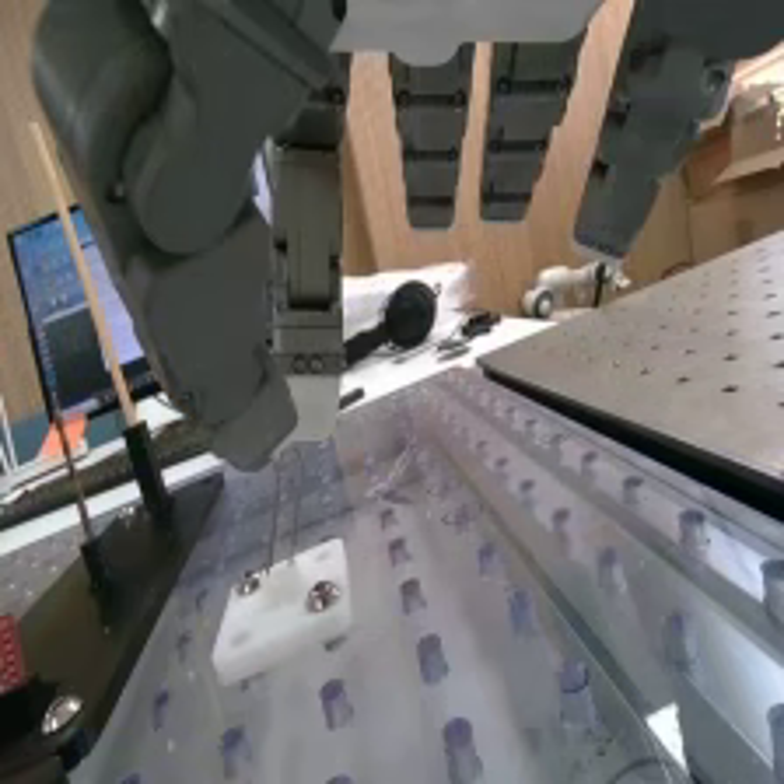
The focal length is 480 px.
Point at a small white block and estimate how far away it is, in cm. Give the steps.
Pixel: (281, 617)
Edges: (217, 638), (346, 585)
Apparent span = sqrt((346 - 217)^2 + (638 - 585)^2) = 139 px
Physical span ≈ 4.0 cm
Distance = focal length * physical span / apparent span = 480 * 4.0 / 139 = 13.8 cm
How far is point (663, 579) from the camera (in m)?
0.11
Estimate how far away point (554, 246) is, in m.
2.88
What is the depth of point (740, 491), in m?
0.15
